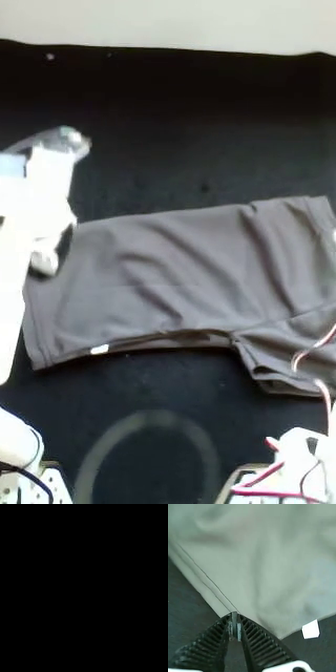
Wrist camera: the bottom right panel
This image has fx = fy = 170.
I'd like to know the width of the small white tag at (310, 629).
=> approximately 1.9 cm
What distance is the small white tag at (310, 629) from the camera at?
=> approximately 19.7 cm
